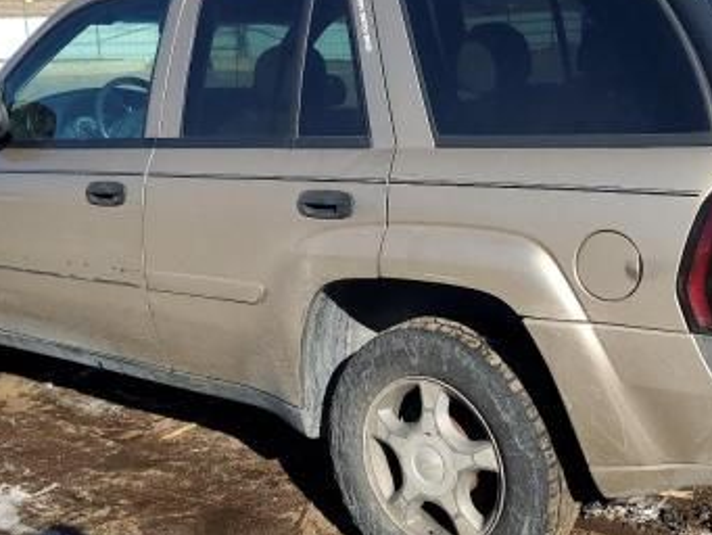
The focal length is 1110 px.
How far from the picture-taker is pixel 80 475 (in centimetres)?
453

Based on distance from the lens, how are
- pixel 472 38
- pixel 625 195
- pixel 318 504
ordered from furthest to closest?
pixel 318 504
pixel 472 38
pixel 625 195

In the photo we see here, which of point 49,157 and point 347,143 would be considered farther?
point 49,157

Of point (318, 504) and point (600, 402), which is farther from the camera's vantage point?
point (318, 504)

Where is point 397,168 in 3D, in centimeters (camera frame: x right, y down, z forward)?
(12, -29, 330)

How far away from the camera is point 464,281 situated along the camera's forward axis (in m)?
3.10

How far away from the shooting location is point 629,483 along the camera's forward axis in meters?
3.04

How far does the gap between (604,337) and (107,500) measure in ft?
7.25

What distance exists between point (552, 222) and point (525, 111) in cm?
38

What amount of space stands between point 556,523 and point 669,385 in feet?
1.92

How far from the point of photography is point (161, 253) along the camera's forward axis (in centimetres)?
397

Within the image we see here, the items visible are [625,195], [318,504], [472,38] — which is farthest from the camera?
[318,504]

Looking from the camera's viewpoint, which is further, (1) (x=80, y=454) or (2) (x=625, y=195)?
(1) (x=80, y=454)

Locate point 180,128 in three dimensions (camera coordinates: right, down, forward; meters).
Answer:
(-0.62, -0.49, 3.99)

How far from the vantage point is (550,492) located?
312 centimetres

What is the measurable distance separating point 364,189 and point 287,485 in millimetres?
1466

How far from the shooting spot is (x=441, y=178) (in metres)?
3.18

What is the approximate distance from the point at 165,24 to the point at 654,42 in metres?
1.94

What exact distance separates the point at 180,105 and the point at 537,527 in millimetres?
1945

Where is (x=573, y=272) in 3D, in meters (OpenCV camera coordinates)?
(0.57, 0.01, 2.91)

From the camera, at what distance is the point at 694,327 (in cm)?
276

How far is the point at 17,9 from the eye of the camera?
54.1 metres

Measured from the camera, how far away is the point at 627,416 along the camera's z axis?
2.92 meters
